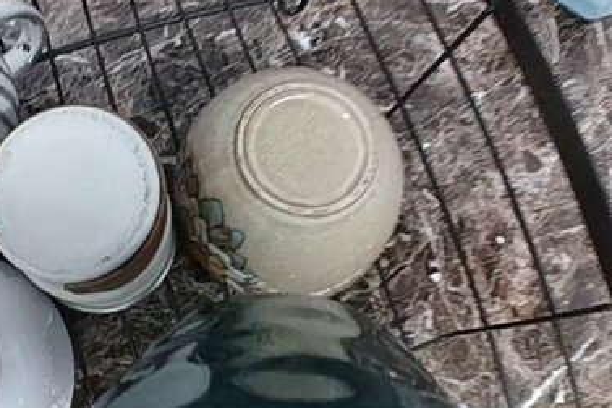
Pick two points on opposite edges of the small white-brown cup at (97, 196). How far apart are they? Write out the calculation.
Actual size ≈ 6.2 cm
Edge pixels: (23, 271), (148, 145)
Size in pixels = sqrt((148 - 23)^2 + (271 - 145)^2) = 177 px
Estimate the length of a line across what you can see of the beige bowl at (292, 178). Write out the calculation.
Actual size ≈ 9.8 cm
Edge pixels: (180, 161), (402, 198)
Size in pixels = sqrt((402 - 180)^2 + (198 - 161)^2) = 225 px
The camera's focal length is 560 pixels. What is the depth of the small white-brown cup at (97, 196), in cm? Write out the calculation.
Distance = focal length * actual size / size in pixels = 560 * 6.2 / 177 = 19.6 cm
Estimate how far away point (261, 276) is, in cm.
23.9
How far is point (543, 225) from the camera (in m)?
0.327
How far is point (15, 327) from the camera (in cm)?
21.1
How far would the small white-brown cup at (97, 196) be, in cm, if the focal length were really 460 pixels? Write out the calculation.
Distance = focal length * actual size / size in pixels = 460 * 6.2 / 177 = 16.1 cm
